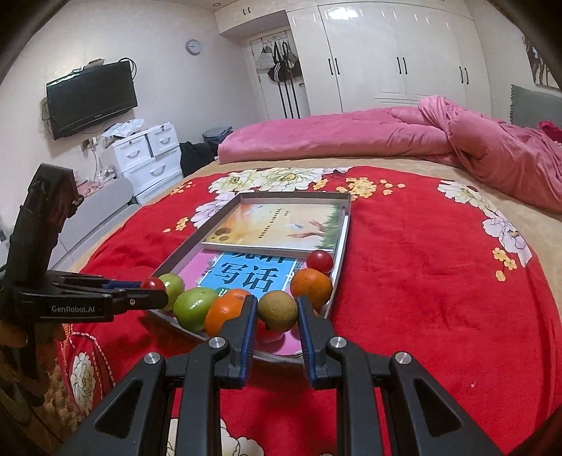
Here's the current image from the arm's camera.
### Please tell me the depth of the spot at (x=148, y=122) as seen from the camera. (Unit: m)
1.45

### Quick one: depth of the spot at (x=275, y=306)? (Unit: m)
0.11

### Give me the depth of the spot at (x=224, y=120). (Unit: m)
2.38

### What is the Euclidean distance between the spot at (x=148, y=122) and the spot at (x=275, y=306)? (Unit: m)
2.12

